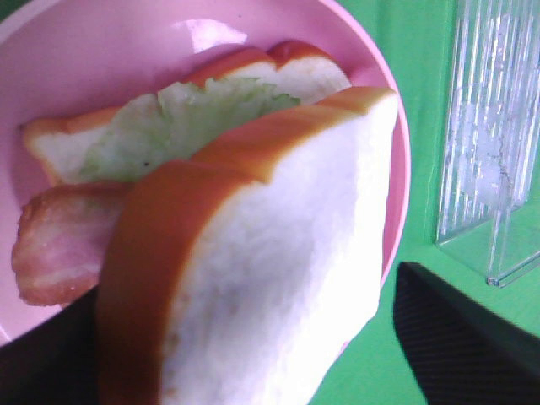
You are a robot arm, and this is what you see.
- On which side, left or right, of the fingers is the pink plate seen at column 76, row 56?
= left
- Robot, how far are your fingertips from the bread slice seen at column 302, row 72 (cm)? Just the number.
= 9
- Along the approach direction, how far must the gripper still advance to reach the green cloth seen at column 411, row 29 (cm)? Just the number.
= 15
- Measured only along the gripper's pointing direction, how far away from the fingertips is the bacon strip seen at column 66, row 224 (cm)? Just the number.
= 2
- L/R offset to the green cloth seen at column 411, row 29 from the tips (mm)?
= right 82
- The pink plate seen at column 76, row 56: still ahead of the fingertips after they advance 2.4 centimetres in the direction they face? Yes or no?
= Yes.
